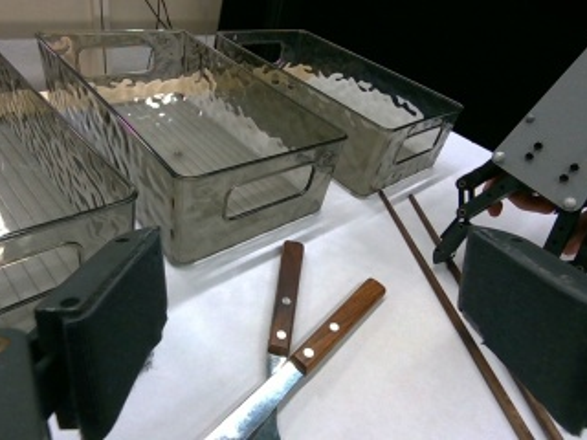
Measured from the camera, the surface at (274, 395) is 215 millimetres away.
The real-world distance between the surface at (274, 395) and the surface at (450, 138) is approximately 462 millimetres.
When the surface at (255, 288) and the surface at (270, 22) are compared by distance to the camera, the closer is the surface at (255, 288).
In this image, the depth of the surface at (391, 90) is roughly 495 millimetres.
